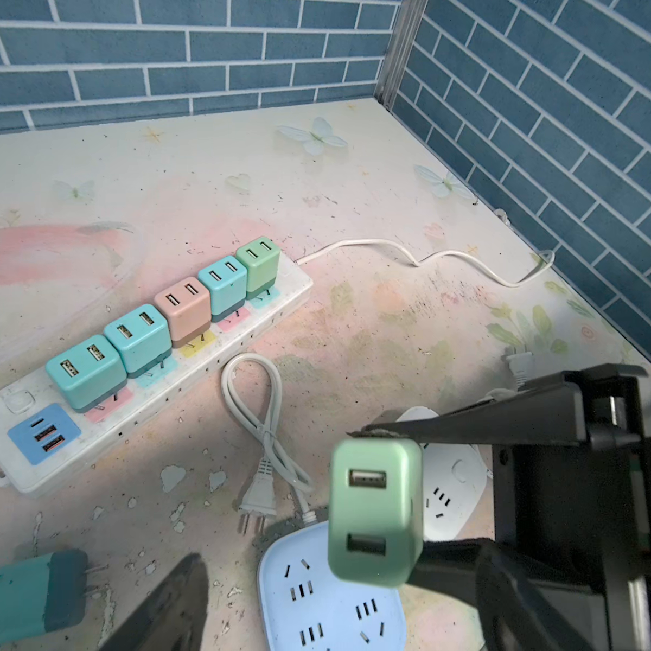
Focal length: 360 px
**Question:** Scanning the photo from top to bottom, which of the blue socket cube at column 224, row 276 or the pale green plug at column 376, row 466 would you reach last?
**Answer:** The pale green plug

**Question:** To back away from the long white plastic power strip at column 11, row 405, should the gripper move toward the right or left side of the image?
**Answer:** Right

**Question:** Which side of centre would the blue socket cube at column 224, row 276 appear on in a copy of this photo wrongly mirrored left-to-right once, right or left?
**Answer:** Right

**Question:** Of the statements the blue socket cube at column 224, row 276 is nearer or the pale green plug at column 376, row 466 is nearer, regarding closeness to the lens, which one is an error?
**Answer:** The blue socket cube is nearer

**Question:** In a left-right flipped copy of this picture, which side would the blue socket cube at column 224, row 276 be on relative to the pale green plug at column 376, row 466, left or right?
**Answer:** Right

